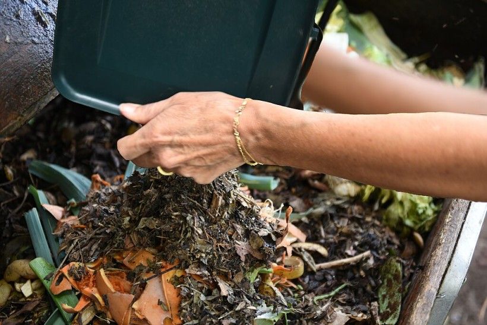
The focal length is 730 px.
Prompt: Please give distance of the green leek leaf at <46, 222> from the gold bracelet at <239, 139>. I need it in inches. Leave out the unit.
Response: 12.2

Prompt: In this picture, how far from the camera is the gold bracelet, in inches? Leave out the unit.
Response: 28.8

Prompt: Please report the distance between the lens and the green leek leaf at <46, 222>. I need it in inches. Leave out the unit.
Response: 35.5

Prompt: Distance of the potato piece at <19, 271> from the lens, in inches? Leave out the unit.
Response: 33.6

Prompt: How long is the gold bracelet please, in inches? Leave out the unit.
Response: 2.5

